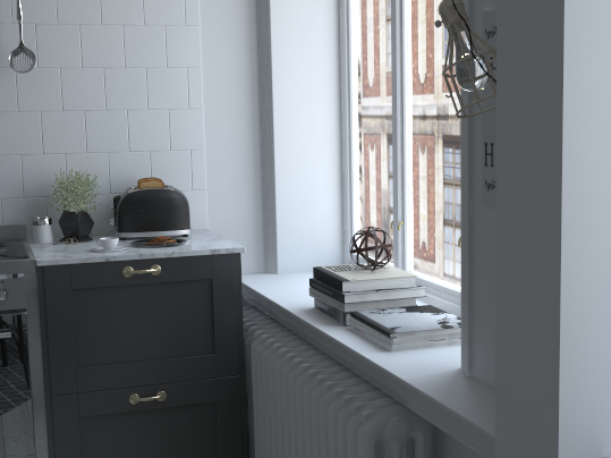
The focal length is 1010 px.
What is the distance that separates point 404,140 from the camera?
3.70 metres

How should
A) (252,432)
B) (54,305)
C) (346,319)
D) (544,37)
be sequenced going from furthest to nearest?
1. (252,432)
2. (54,305)
3. (346,319)
4. (544,37)

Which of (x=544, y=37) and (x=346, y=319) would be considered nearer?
(x=544, y=37)

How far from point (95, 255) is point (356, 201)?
1224 millimetres

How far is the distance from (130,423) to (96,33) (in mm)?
1535

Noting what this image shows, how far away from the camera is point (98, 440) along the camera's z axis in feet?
11.7

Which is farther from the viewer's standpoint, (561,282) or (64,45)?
(64,45)

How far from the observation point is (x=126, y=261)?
11.6 feet

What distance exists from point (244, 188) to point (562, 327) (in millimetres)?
2631

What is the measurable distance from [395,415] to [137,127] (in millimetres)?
1940

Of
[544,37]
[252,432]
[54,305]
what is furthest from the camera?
[252,432]

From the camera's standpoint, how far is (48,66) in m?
3.98

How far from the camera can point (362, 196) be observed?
4.20 m

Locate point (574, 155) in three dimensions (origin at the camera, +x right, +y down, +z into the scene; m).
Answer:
(0.47, -0.13, 1.75)

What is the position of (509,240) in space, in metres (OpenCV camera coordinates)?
(0.37, 0.02, 1.80)

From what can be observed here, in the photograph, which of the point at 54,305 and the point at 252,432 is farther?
the point at 252,432

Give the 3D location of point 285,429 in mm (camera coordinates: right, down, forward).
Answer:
(-67, 665, 3326)

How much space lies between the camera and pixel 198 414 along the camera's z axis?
3672 millimetres

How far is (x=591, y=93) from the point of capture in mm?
1781

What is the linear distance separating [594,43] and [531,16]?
14 centimetres

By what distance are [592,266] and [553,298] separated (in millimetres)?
129

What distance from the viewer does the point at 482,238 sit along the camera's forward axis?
2450mm

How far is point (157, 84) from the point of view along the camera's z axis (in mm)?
4111
